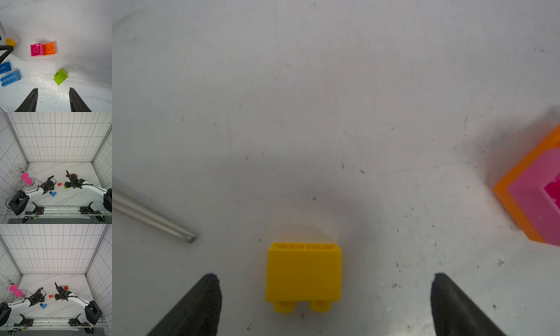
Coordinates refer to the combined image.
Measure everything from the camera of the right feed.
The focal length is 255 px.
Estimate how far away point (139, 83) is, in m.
0.121
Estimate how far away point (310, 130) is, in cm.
12.8
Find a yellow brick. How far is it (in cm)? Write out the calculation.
Position in the image: (303, 274)
Edge pixels: (266, 277), (341, 278)
Span in the image = √((341 − 266)² + (278 − 277)²) = 75 px
True span ≈ 3.1 cm
Depth = focal length × true span / span in the image = 255 × 3.1 / 75 = 10.5 cm
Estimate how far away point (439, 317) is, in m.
0.086
